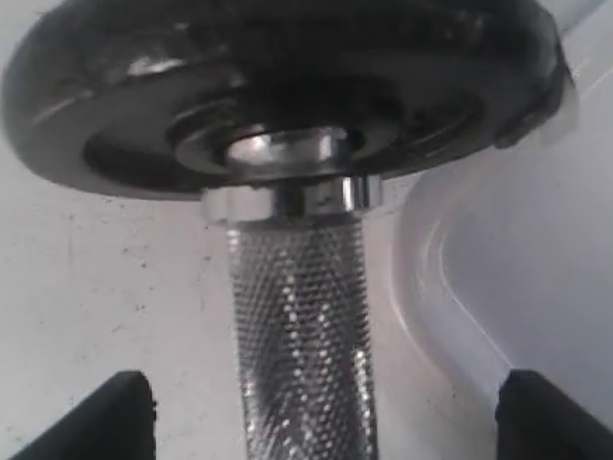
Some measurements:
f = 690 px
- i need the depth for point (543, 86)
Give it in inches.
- Point (543, 86) lies at roughly 4.1 in from the camera.
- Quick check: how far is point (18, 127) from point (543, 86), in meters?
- Going straight from point (18, 127) to point (543, 86) covers 0.075 m.
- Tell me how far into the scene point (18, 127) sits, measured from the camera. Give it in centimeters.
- The depth of point (18, 127) is 9.5 cm.
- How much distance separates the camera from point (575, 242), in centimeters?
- The distance between the lens and point (575, 242) is 19.0 cm.
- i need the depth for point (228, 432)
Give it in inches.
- Measured from the camera, point (228, 432) is 6.8 in away.
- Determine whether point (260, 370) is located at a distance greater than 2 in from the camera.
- Yes
